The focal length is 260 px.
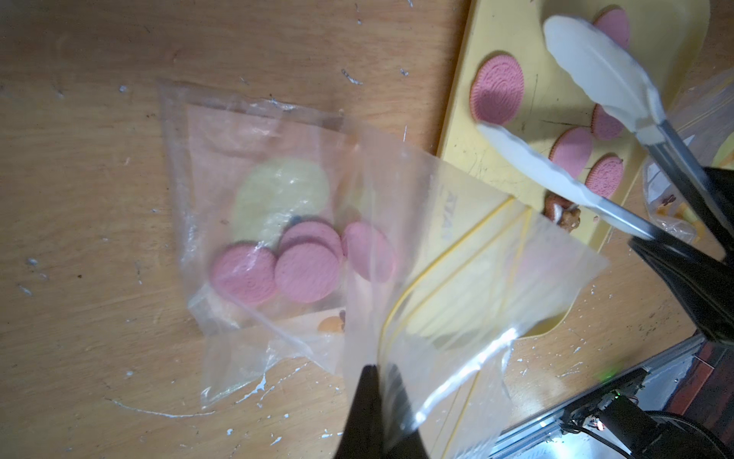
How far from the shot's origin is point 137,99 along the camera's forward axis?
0.121 meters

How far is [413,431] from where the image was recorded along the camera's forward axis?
0.067 meters

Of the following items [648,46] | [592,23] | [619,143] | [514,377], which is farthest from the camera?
[514,377]

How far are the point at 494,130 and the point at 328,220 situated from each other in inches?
5.12

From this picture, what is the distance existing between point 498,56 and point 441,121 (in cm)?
5.3

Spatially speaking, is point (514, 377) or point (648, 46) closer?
point (648, 46)

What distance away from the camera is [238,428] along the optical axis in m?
0.220

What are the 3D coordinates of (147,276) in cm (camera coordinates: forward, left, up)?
(15.1, 13.3, -2.5)

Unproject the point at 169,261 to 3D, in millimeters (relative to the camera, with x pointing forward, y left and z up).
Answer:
(152, 121, -16)

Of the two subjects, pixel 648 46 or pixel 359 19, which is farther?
pixel 648 46

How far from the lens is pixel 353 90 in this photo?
5.95 inches

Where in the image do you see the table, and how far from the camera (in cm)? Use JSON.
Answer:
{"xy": [79, 159], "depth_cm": 12.2}

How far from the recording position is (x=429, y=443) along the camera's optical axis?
0.326 metres

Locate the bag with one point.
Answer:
(457, 259)

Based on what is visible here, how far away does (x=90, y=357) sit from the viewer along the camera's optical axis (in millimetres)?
157

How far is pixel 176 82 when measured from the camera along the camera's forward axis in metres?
0.123

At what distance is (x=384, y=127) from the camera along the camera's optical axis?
165 millimetres

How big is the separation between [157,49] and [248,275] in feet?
0.387

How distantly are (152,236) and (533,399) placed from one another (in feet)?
1.708
